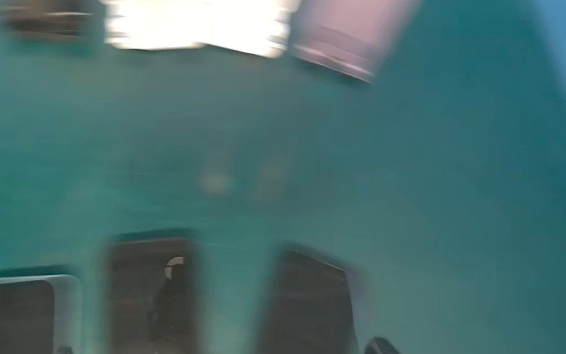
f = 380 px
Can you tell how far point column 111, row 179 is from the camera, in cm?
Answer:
Around 28.6 cm.
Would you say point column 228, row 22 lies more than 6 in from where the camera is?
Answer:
Yes.
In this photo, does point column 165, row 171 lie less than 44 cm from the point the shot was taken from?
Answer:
Yes.
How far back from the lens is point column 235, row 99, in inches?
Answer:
Around 13.0 in.
